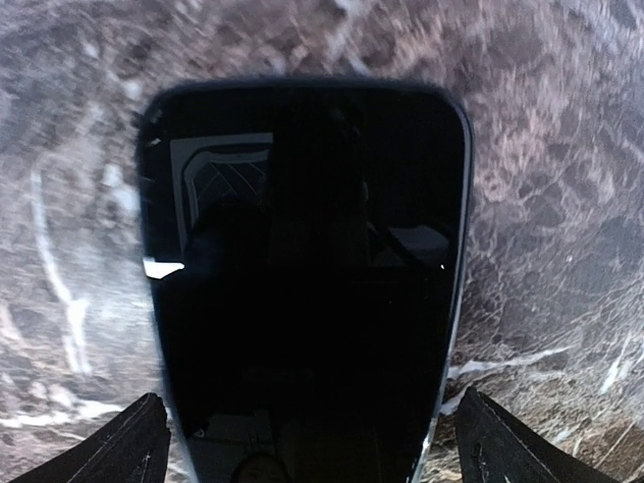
(1) Tell me if the black phone at (307, 272) is nearer to the camera than 7 cm. True or false?
Solution: false
(2) Which of the point at (480, 329) and the point at (57, 473) is the camera farther from?
Solution: point at (480, 329)
(3) Give me the range from the camera to the point at (59, 157). Answer in cm. Leave out the unit.
Solution: 8.1
(4) Which is closer: the point at (450, 470), the point at (83, 221)?
Solution: point at (83, 221)
(5) How far off is the point at (599, 101) from whoever took this picture, in cm? Leave out the unit.
Solution: 8.1
